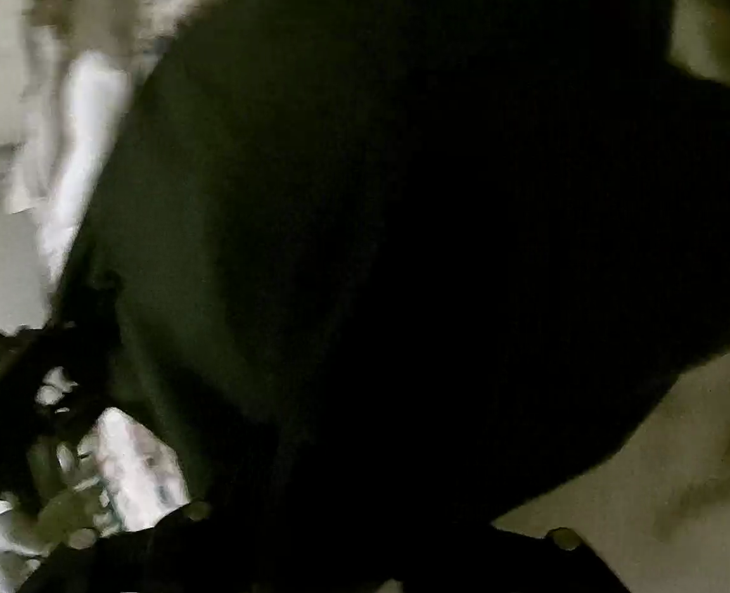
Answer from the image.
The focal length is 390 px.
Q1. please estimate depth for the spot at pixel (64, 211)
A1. Looks like 44.5 cm.

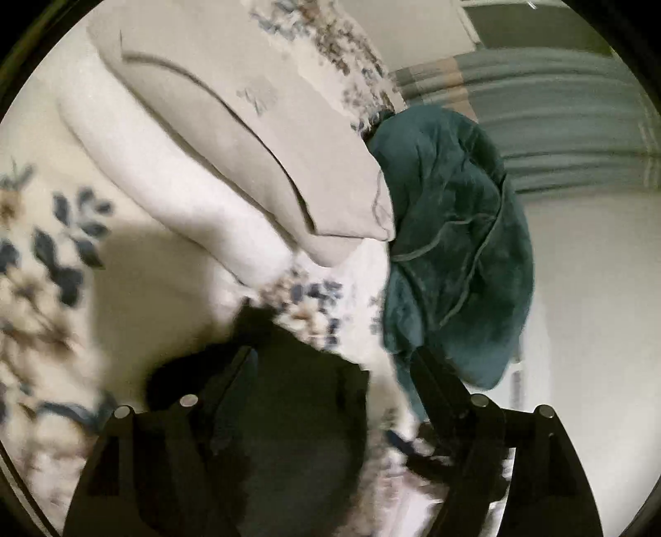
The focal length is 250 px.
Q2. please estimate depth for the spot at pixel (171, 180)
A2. Looks like 16.5 cm.

